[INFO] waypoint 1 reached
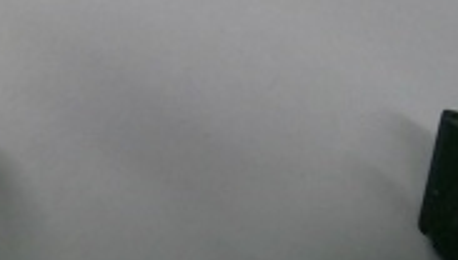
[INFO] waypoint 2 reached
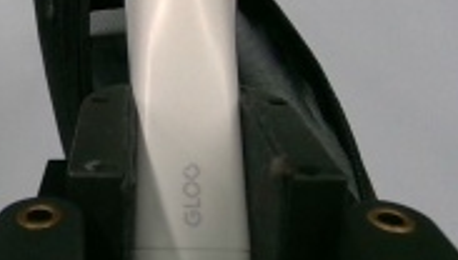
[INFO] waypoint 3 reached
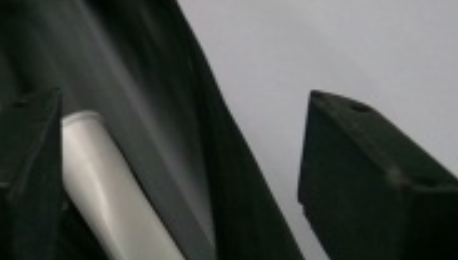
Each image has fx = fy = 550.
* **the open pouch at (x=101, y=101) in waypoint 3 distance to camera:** 23 cm
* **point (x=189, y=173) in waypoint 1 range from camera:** 10 cm
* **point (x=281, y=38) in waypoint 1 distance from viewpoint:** 12 cm
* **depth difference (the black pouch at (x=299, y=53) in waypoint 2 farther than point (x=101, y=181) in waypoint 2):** 9 cm
